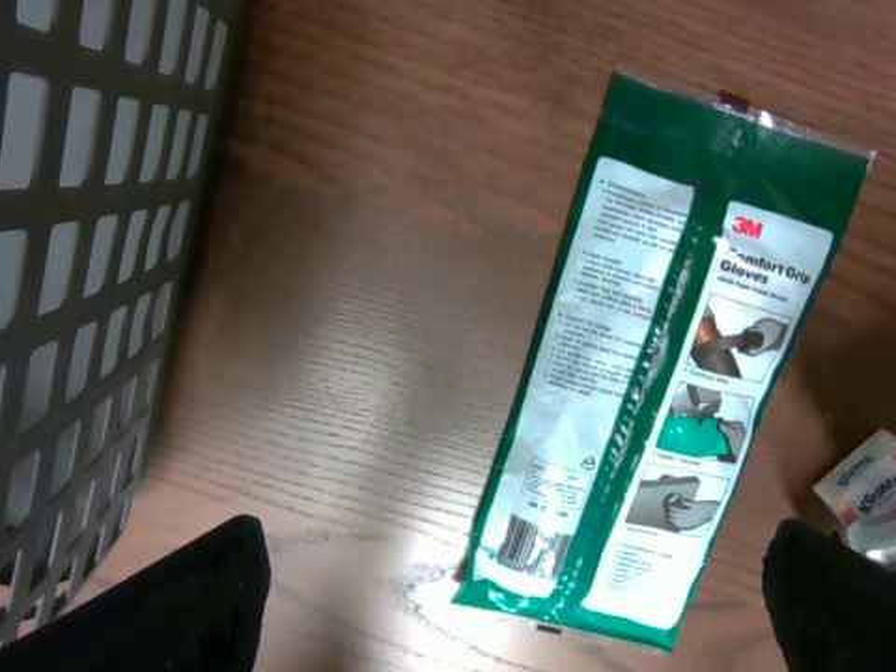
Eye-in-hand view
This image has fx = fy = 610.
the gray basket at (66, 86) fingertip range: 15.3 cm
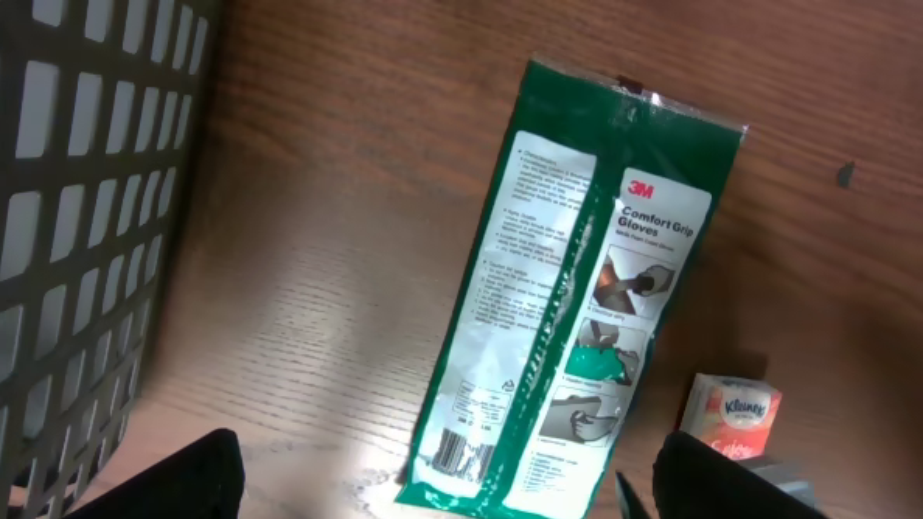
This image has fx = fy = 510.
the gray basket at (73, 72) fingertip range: 15.3 cm
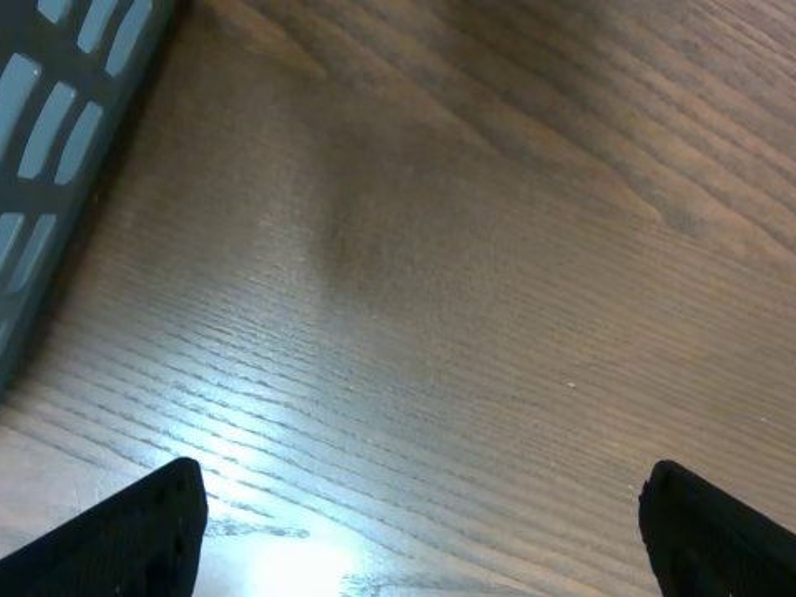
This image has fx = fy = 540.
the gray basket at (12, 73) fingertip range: 12.0 cm
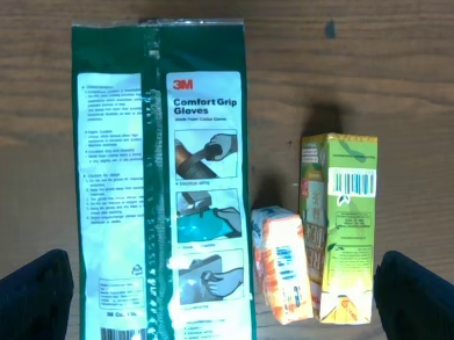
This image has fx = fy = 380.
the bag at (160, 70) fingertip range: 23.0 cm
